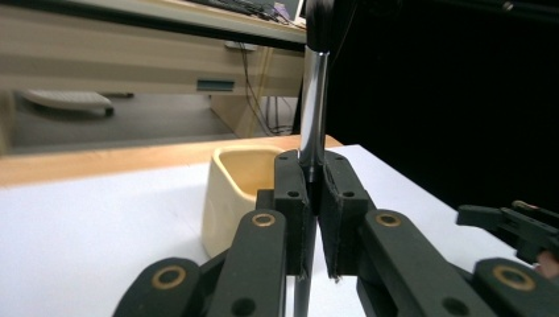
What distance is the silver ferrule from the camera at?
90 millimetres
Length of the silver ferrule?
41 millimetres
distance camera the brush at (313, 139)
93 millimetres
